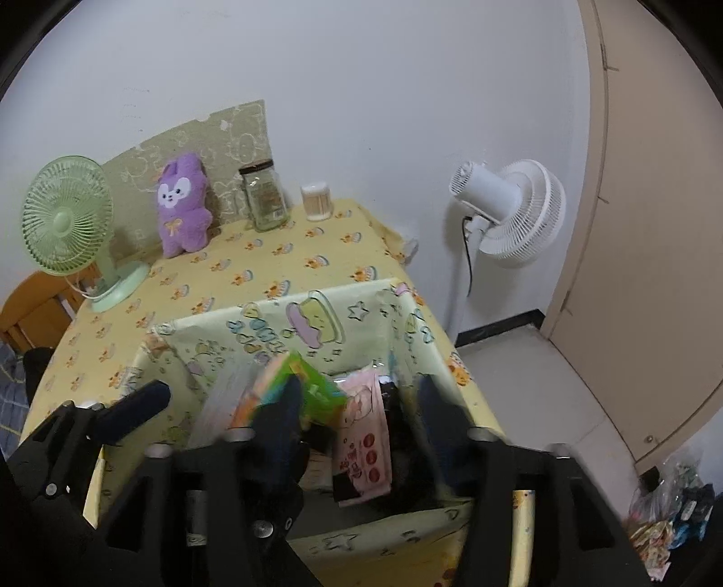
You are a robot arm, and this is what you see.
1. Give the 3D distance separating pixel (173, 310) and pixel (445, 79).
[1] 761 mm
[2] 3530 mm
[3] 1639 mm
[1] 761 mm
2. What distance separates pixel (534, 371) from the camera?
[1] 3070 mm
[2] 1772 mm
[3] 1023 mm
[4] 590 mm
[3] 1023 mm
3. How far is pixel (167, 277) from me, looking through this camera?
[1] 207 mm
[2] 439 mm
[2] 439 mm
